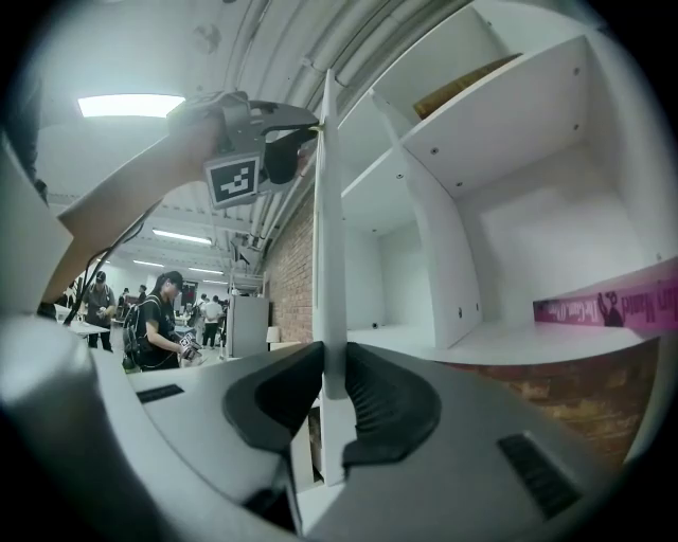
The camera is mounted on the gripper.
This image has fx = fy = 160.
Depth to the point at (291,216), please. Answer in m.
2.022 m.
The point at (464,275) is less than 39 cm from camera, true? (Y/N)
Y
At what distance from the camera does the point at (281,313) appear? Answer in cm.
Close to 181.4 cm.
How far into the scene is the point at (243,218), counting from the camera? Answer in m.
2.652 m from the camera.
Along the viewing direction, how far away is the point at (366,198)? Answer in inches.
That's 14.4 in.
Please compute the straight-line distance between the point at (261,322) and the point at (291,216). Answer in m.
I get 1.532 m.
